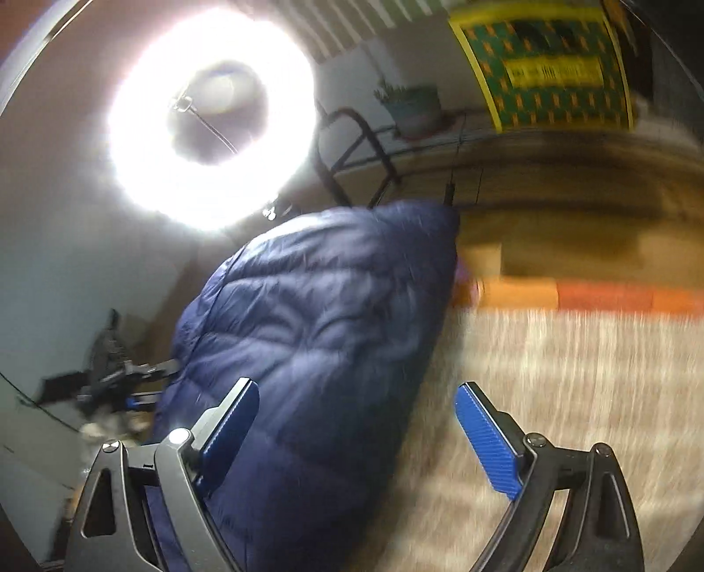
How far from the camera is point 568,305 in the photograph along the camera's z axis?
0.429 feet

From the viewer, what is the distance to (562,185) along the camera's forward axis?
52.7 centimetres

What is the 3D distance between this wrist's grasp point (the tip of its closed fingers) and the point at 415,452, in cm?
5.9

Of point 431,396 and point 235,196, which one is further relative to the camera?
point 235,196

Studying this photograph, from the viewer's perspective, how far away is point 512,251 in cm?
53.0

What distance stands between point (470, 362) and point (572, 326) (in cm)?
6.9

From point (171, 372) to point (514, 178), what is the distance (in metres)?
0.929

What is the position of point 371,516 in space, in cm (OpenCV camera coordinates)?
(1.0, 12.2, 12.5)

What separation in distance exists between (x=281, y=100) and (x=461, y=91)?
49.4 cm

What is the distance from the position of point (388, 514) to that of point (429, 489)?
28 mm

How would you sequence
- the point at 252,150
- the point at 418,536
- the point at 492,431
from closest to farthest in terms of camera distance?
the point at 492,431
the point at 418,536
the point at 252,150

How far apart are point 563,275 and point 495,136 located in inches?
12.69

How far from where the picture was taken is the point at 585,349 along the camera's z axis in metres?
0.110

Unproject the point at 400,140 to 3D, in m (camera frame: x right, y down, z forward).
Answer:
(0.119, -0.432, 0.603)

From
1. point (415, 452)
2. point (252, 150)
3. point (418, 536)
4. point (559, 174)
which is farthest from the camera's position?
point (559, 174)

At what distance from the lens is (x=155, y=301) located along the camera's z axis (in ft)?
6.067

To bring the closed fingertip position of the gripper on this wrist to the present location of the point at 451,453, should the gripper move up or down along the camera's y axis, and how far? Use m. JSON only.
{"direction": "down", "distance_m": 0.042}

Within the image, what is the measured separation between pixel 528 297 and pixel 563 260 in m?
0.454

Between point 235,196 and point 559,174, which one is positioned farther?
point 559,174

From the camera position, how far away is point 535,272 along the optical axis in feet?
1.555

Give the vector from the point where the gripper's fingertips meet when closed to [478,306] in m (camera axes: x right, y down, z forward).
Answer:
(0.081, -0.037, 0.040)

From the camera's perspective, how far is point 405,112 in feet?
1.718

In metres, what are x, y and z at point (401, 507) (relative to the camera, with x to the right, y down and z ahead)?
(0.026, 0.111, 0.120)

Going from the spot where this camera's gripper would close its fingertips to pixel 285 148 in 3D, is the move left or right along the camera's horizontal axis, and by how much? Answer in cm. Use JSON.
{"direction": "left", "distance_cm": 9.6}

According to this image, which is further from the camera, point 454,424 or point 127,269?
point 127,269

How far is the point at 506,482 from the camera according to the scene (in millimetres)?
60

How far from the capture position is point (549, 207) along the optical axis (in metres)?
0.524
